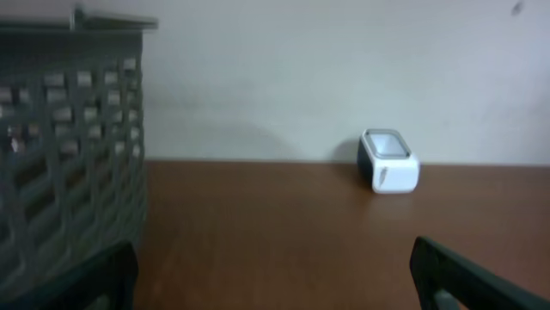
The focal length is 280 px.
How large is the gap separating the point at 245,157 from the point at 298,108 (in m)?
0.167

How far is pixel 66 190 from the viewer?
0.649ft

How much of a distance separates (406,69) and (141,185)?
548 mm

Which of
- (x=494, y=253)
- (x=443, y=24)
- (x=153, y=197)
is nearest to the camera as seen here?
(x=494, y=253)

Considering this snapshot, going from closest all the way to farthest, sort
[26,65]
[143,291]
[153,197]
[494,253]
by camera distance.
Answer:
[26,65] < [143,291] < [494,253] < [153,197]

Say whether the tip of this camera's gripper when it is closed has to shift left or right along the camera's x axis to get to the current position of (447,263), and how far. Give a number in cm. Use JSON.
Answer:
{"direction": "right", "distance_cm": 4.8}

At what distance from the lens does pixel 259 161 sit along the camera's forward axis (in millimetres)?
648

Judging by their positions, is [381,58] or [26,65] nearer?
[26,65]

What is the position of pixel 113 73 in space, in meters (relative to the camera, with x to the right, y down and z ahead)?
(-0.143, -0.072, 0.244)

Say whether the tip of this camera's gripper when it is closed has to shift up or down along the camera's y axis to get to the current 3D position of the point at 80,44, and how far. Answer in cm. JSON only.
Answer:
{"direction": "up", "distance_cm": 11.1}

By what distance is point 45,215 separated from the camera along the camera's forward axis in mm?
179

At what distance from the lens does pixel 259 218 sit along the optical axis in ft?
1.484

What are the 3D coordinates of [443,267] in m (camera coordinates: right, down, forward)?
(0.047, 0.031, 0.077)

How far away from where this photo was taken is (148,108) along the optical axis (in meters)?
0.605

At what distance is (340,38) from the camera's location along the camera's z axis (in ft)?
1.832

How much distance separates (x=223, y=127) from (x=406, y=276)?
44.8cm

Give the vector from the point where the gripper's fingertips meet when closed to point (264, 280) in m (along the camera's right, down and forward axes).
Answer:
(-0.013, 0.118, 0.245)

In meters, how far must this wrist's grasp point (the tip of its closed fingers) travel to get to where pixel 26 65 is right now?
0.165

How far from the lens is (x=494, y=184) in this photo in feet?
1.928

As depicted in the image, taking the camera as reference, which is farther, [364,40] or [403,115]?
[403,115]

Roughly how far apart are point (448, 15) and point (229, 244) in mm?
592

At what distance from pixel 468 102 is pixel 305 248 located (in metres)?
0.510

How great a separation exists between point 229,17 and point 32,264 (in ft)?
1.651

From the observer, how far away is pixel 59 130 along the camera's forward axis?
181mm

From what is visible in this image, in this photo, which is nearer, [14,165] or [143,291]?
[14,165]

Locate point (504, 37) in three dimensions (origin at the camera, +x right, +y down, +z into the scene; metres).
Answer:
(0.468, -0.242, 0.564)

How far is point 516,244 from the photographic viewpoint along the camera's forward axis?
16.40 inches
